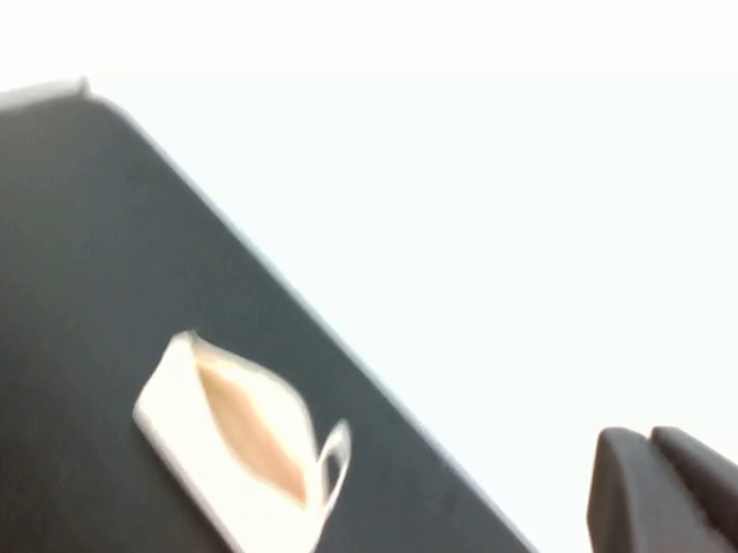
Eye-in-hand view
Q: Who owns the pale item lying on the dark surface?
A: Can't tell from the photo.
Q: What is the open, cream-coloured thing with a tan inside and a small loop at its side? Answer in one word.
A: Pouch
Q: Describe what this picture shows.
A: An open, pale pouch with a tan inside and a small loop lies on a dark surface against a bright white background, with dark gripper fingers at the lower right.
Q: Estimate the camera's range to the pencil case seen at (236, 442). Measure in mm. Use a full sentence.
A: The pencil case seen at (236, 442) sits 623 mm from the camera.
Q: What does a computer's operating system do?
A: It manages the computer's hardware and lets other programs run.
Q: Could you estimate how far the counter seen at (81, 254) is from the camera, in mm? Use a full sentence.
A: In this image, the depth of the counter seen at (81, 254) is roughly 672 mm.
